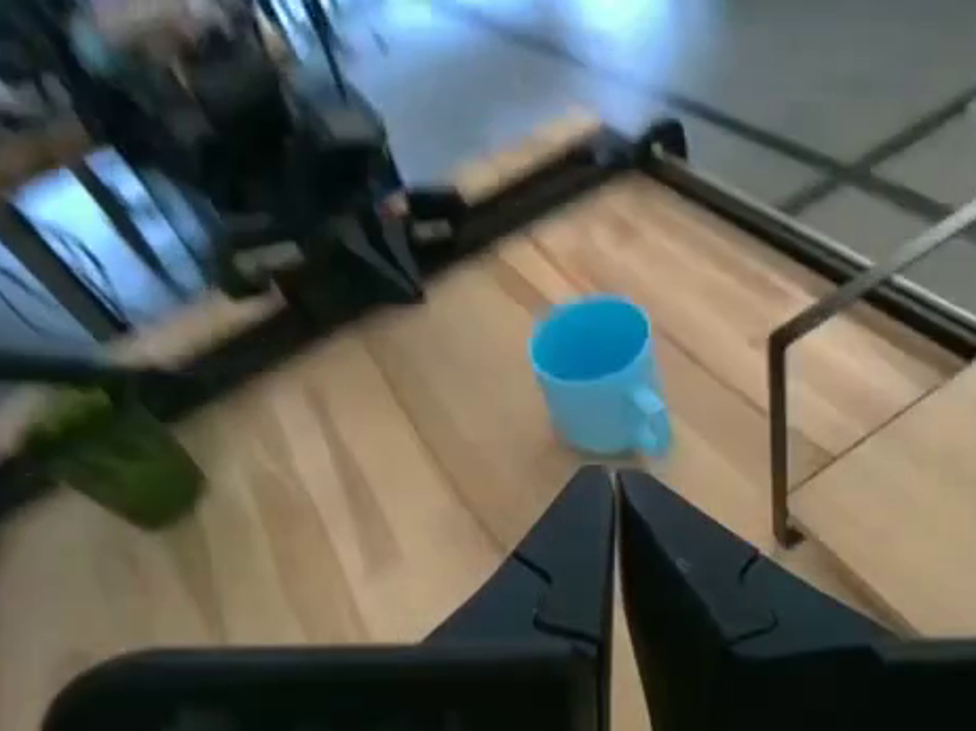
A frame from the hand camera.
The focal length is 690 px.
Give the horizontal offset in the image from the fingertips to the handle. -> 5 centimetres to the right.
Forward gap along the gripper's pointing direction between gripper tips and the blue mug? -> 41 centimetres.
how much further forward from the gripper tips to the handle -> 33 centimetres.
Is the blue mug on the gripper's line, within 5 centimetres? -> No.
